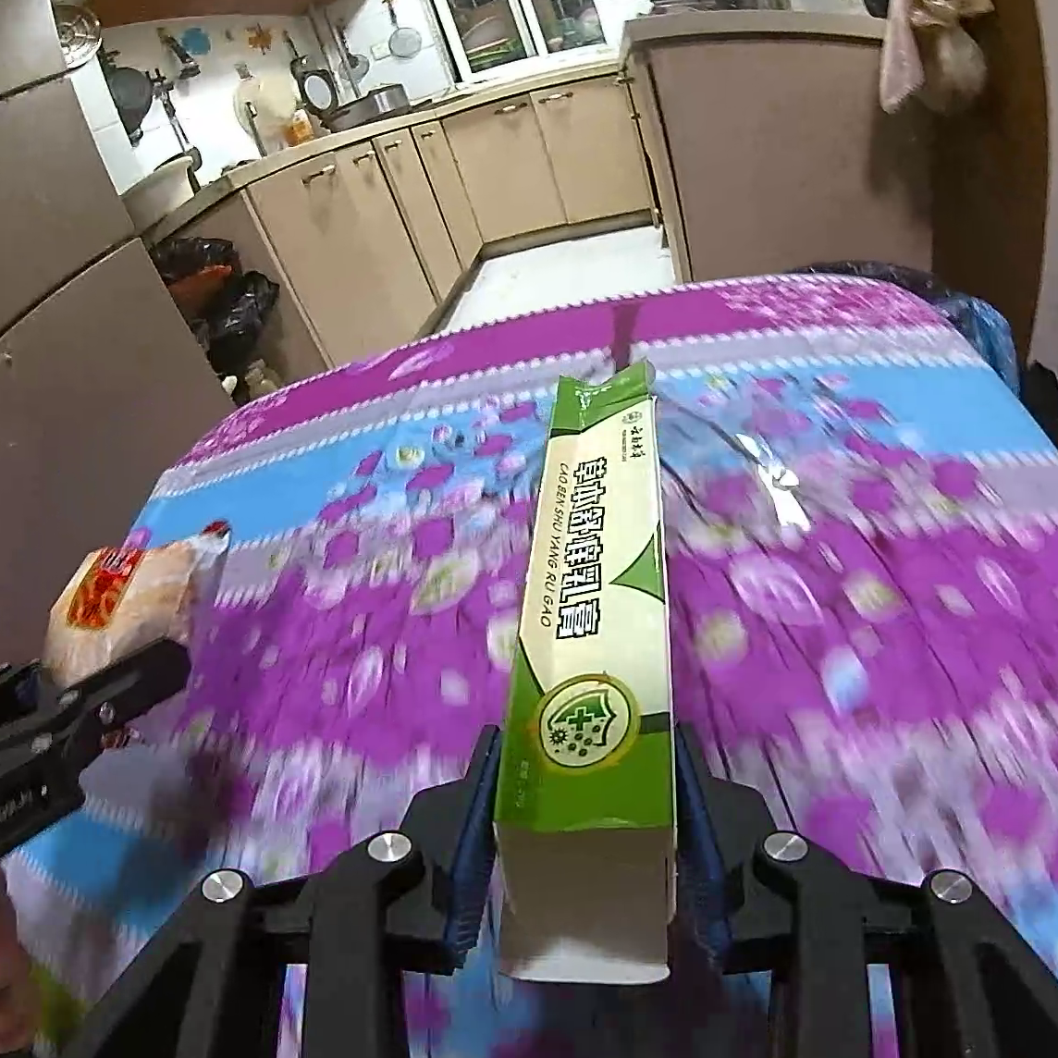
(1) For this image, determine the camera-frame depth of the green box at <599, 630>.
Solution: Around 4.7 in
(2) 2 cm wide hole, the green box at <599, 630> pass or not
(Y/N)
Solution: N
